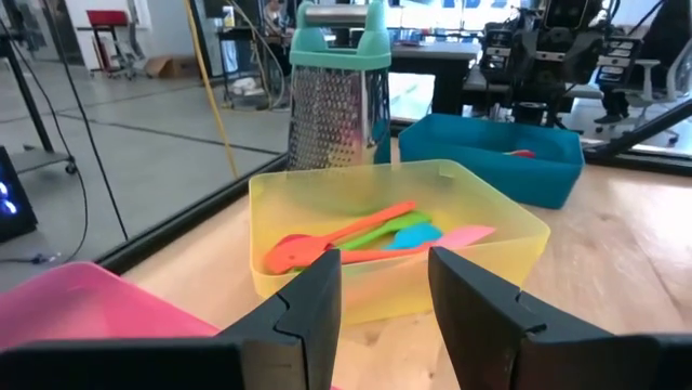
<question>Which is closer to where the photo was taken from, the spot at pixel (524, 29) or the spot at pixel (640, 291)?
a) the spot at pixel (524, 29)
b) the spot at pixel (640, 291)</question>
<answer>b</answer>
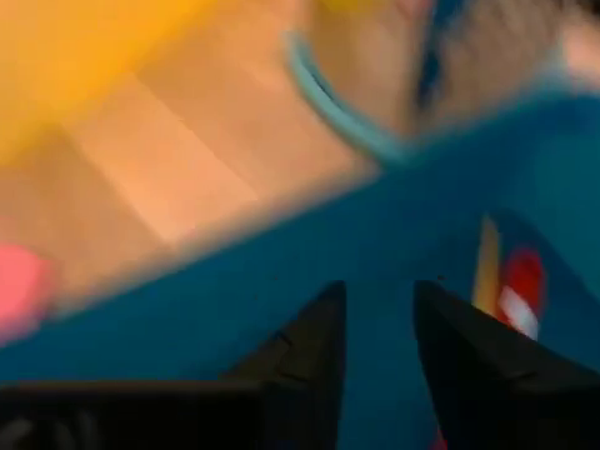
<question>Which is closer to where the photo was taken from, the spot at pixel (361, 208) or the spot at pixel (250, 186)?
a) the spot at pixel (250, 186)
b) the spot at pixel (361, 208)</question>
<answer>b</answer>
